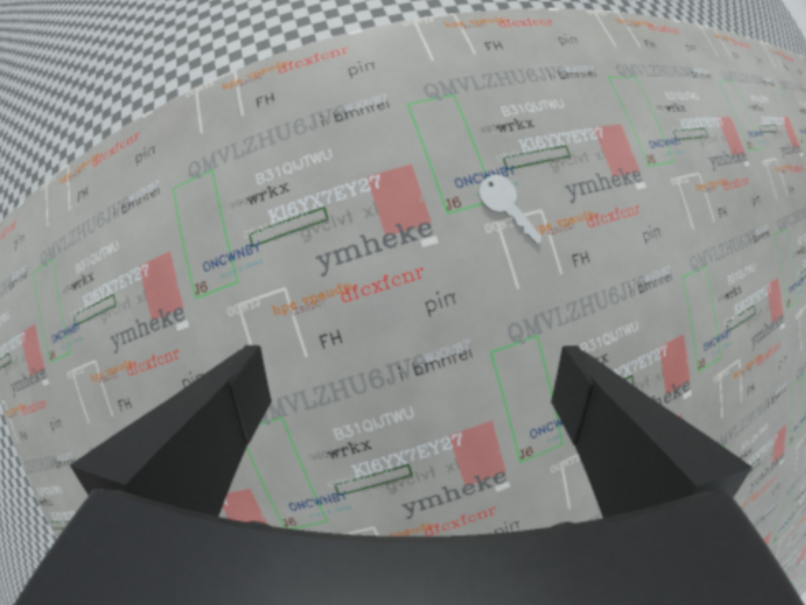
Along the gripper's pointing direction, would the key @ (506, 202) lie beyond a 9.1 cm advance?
yes

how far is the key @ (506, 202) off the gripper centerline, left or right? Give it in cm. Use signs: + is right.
+6

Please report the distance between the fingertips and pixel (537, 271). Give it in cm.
17

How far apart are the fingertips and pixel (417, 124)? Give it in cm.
19

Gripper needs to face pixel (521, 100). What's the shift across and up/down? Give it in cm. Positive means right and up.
+8, +11

